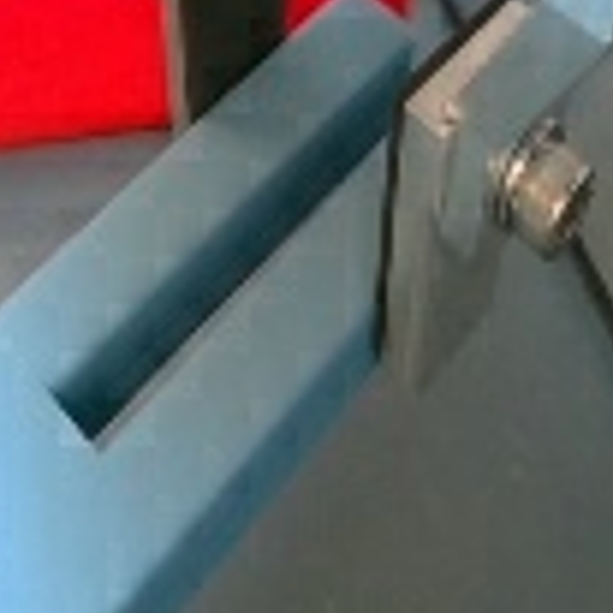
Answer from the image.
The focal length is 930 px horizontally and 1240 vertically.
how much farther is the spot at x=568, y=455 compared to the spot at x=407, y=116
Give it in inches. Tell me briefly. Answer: It's 5.1 in deeper.
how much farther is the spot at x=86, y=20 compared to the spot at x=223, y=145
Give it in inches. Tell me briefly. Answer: It's 4.7 in deeper.
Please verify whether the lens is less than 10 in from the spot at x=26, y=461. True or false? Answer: True.
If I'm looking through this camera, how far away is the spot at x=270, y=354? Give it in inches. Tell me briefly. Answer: The depth is 5.3 in.
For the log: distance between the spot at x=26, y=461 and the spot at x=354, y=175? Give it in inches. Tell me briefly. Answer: Looks like 2.4 in.
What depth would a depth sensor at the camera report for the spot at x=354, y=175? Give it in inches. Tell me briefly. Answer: Around 5.9 in.
